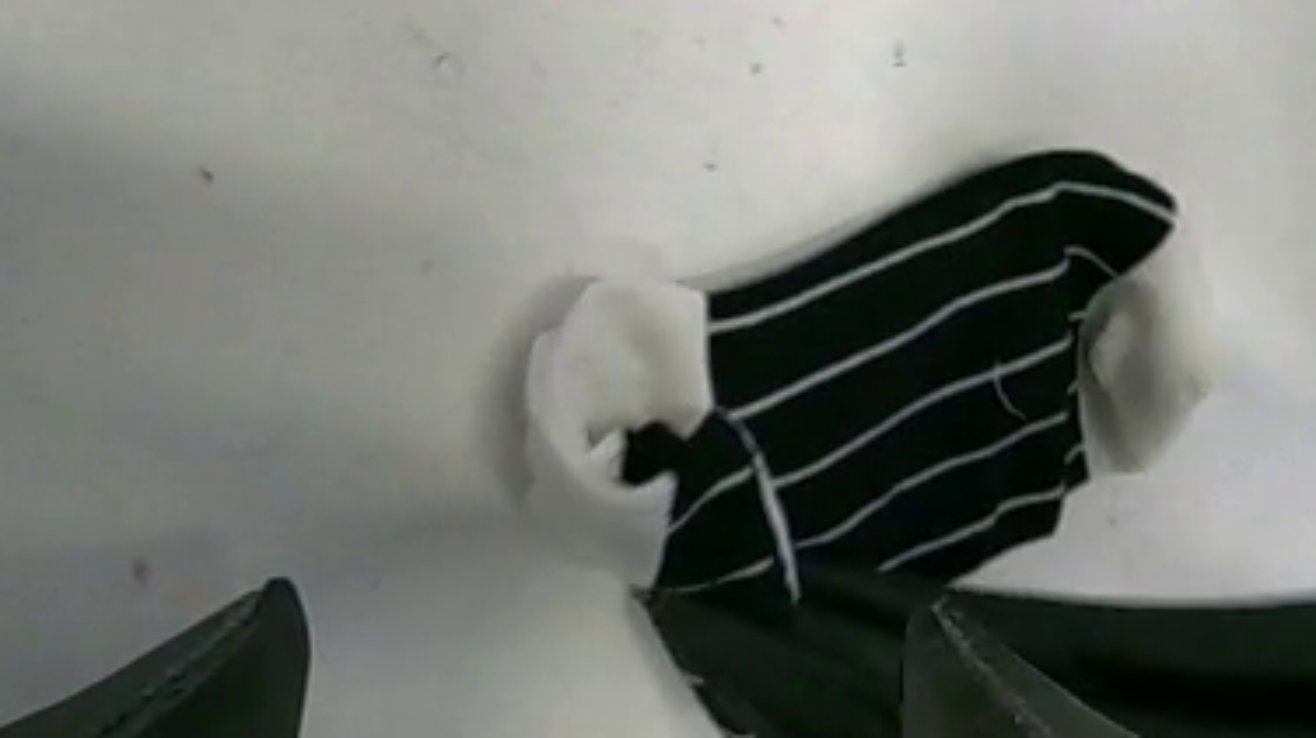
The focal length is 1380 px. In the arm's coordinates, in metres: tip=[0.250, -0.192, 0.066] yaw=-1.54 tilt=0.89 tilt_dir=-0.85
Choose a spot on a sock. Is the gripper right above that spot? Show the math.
Sock: pixel (908, 407)
Spot straight below the gripper: (321, 482)
Gap right in the picture ≈ 0.115 m
Gap up in the picture ≈ -0.012 m (measured in the arm's xy plane; from this camera angle, the point appears above the landing spot)
Picture right, in the arm's axes = (cos(yaw), sin(yaw)) = (cos(-1.54), sin(-1.54)) = (0.031, -1.000)
Picture up, in the arm's axes = (-sin(yaw), cos(yaw)) = (1.000, 0.031)
Move = gap right × picture right + gap up × picture up = 0.115 × (0.031, -1.000) + (-0.012) × (1.000, 0.031) = (-0.008, -0.115) m
Goal = tip + move = (0.250, -0.192) + (-0.008, -0.115) = (0.242, -0.307) m
Length of the move = √((-0.008)² + (-0.115)²) = 0.115 m
Lined up (within 0.02 m)? 0.115 ≥ 0.02, so no
